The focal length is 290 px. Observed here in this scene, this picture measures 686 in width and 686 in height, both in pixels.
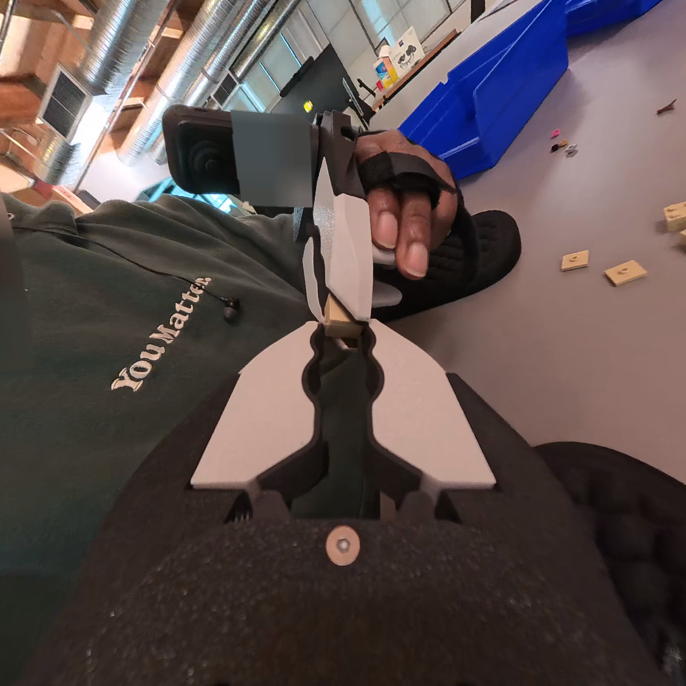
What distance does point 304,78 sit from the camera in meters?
4.670

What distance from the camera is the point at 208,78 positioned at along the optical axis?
4.705 meters

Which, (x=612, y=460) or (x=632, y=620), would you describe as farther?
(x=612, y=460)

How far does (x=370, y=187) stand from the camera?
141 millimetres

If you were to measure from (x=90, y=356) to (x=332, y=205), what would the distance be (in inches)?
6.76

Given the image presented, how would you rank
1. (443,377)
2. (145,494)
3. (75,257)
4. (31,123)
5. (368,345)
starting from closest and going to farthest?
(145,494), (443,377), (368,345), (75,257), (31,123)

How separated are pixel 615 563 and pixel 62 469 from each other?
0.801 ft

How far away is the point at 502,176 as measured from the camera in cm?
39.3

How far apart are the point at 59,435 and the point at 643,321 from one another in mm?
331

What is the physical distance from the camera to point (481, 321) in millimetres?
252

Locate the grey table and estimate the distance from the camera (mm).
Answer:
(538,352), 201 mm

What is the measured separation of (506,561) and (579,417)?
15.5cm

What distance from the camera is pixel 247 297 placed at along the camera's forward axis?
0.892 ft

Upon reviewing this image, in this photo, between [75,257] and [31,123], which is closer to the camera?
[75,257]

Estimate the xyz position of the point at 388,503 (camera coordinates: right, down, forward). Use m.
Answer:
(0.032, 0.111, 0.200)

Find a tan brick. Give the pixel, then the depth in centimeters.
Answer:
[675,217], 19.0 centimeters

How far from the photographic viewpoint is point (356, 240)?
121 mm

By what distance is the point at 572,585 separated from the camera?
4.8cm

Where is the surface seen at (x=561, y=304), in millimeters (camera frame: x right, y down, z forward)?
(162, -28, 214)
